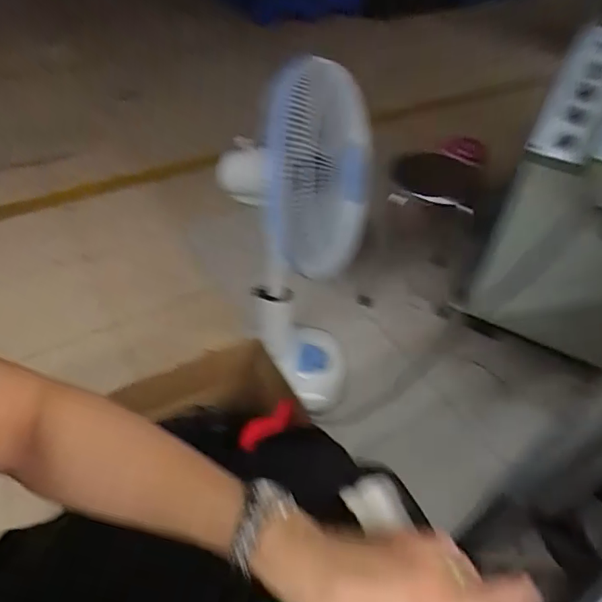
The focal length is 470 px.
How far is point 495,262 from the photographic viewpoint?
1.64 meters

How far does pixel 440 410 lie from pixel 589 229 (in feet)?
2.28

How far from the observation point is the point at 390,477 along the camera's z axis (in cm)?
36.4

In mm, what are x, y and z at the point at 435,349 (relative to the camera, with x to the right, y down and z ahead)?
(459, 167, 1599)

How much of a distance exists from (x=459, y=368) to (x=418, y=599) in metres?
1.35

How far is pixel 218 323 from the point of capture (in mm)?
1399

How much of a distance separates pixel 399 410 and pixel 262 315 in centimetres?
61.6

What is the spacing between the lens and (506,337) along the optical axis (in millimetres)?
1528

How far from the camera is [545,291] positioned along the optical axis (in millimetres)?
1395

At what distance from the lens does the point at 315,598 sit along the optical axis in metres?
0.27

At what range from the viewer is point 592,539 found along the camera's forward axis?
1.10 m

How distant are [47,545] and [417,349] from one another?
135.1 centimetres

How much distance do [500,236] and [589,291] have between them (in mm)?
323

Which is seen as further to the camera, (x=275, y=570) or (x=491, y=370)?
(x=491, y=370)

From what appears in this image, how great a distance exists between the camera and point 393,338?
1678 mm

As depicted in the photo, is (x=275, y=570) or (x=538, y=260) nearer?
(x=275, y=570)

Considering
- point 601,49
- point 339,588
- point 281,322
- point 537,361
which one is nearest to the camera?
point 339,588

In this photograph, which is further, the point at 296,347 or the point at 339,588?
the point at 296,347

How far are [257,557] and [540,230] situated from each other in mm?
1341

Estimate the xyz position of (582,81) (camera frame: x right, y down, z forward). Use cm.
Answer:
(62.8, -48.9, 104.5)

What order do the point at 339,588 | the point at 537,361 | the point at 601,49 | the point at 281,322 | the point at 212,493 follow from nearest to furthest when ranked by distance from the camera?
1. the point at 339,588
2. the point at 212,493
3. the point at 601,49
4. the point at 281,322
5. the point at 537,361

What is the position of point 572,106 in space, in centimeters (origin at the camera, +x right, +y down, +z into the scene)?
(62.7, -44.9, 108.2)

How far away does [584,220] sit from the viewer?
3.898ft
